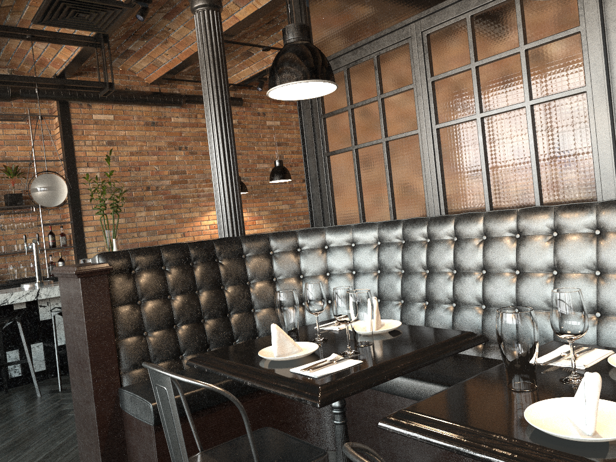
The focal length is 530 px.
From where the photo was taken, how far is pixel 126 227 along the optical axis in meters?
7.45

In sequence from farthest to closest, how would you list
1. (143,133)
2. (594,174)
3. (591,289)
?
(143,133), (594,174), (591,289)

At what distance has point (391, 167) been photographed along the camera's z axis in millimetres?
3748

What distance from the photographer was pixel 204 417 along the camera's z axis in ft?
8.61

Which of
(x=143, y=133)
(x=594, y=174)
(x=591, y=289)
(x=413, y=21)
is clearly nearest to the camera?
(x=591, y=289)

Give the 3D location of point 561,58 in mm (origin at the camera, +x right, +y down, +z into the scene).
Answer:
(1315, -897, 2768)

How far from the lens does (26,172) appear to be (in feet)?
23.3

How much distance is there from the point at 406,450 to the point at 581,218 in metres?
1.32

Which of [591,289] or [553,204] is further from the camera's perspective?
[553,204]

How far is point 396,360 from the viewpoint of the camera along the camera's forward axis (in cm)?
182

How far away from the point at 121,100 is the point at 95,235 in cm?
187

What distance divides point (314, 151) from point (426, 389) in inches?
95.5

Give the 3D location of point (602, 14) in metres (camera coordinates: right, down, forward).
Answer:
(1.42, -1.05, 2.58)

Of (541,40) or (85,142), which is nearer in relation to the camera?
(541,40)

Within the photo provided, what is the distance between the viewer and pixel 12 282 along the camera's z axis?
6.52m

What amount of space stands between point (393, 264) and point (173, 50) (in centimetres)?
491

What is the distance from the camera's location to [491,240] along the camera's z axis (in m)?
2.66

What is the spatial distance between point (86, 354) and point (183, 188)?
550 cm

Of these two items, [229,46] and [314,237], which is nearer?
[314,237]

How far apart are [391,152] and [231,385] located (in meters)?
1.95

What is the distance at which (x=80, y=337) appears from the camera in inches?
110

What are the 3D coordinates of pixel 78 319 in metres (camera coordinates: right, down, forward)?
(-1.20, 0.46, 2.78)

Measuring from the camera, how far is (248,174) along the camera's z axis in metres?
8.75
